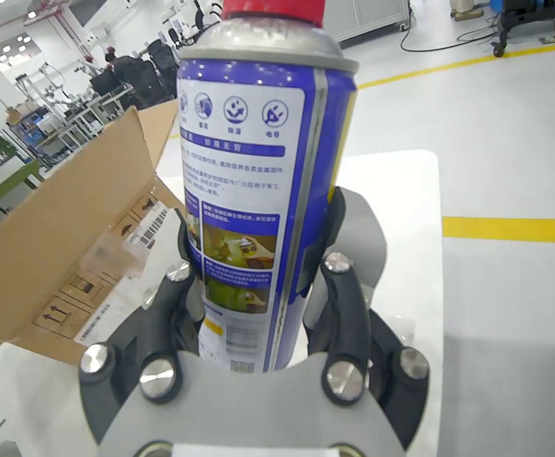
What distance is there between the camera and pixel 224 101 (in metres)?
0.066

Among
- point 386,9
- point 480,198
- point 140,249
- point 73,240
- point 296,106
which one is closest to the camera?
point 296,106

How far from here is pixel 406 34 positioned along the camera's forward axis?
2.491 metres

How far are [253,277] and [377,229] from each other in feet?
0.160

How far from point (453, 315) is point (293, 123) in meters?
0.932

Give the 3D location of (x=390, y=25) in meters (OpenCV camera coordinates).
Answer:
(1.412, -2.528, 2.887)

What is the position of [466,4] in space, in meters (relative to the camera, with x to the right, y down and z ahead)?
(1.807, -2.108, 2.101)

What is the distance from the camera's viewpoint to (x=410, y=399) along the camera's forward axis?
0.217 ft

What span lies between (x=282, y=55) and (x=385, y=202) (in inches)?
12.35

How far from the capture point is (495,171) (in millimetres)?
1041

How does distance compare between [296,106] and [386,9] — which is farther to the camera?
[386,9]

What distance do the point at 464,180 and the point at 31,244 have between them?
136.3 centimetres

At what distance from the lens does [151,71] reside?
12.474 feet

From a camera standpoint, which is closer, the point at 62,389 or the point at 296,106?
the point at 296,106

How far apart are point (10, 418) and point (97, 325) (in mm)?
334

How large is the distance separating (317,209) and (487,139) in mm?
1526

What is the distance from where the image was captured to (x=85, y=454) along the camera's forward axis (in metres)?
0.281

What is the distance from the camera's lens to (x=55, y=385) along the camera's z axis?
366 millimetres

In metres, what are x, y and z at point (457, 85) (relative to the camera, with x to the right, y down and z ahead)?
(1.180, -0.932, 1.556)

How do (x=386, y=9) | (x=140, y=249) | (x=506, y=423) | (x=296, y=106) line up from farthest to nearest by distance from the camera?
(x=386, y=9), (x=506, y=423), (x=140, y=249), (x=296, y=106)

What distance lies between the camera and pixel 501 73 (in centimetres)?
145.4

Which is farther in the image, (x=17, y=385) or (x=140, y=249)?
(x=17, y=385)

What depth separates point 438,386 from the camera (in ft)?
0.687
